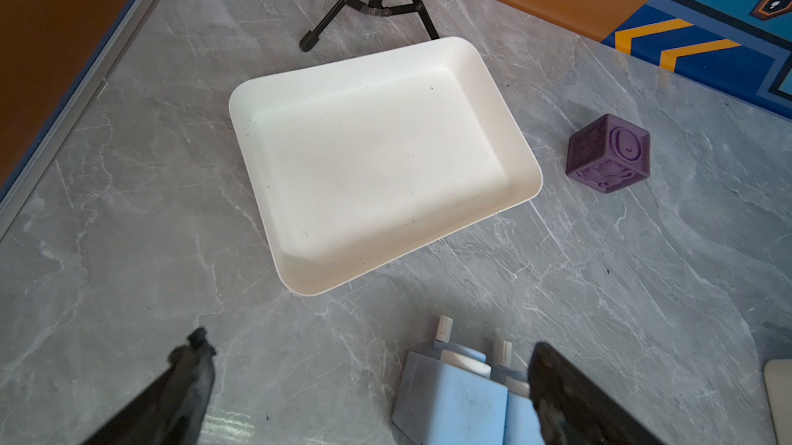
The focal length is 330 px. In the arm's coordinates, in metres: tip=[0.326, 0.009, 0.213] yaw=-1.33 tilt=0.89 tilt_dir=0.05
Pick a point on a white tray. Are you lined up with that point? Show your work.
White tray: pixel (386, 150)
Where the gripper would land if lowered vertically: (321, 335)
Gap right in the image ≈ 0.057 m
Gap up in the image ≈ 0.168 m
Image right, in the arm's axes = (cos(yaw), sin(yaw)) = (cos(-1.33), sin(-1.33)) = (0.238, -0.971)
Image up, in the arm's axes = (-sin(yaw), cos(yaw)) = (0.971, 0.238)
Move = gap right × image right + gap up × image up = 0.057 × (0.238, -0.971) + 0.168 × (0.971, 0.238) = (0.177, -0.015) m
New position = tip + move = (0.326, 0.009) + (0.177, -0.015) = (0.503, -0.006) m
Length of the move = √(0.177² + (-0.015)²) = 0.178 m
Lined up (within 0.02 m)? 0.178 ≥ 0.02, so no
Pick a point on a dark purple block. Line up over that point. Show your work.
Dark purple block: pixel (609, 150)
Where the gripper would land if lowered vertically: (321, 335)
Gap right in the image ≈ 0.289 m
Gap up in the image ≈ 0.167 m
Image right, in the arm's axes = (cos(yaw), sin(yaw)) = (cos(-1.33), sin(-1.33)) = (0.238, -0.971)
Image up, in the arm's axes = (-sin(yaw), cos(yaw)) = (0.971, 0.238)
Move = gap right × image right + gap up × image up = 0.289 × (0.238, -0.971) + 0.167 × (0.971, 0.238) = (0.231, -0.241) m
New position = tip + move = (0.326, 0.009) + (0.231, -0.241) = (0.557, -0.232) m
Length of the move = √(0.231² + (-0.241)²) = 0.334 m
Lined up to begin with (within 0.02 m)? 0.334 ≥ 0.02, so no
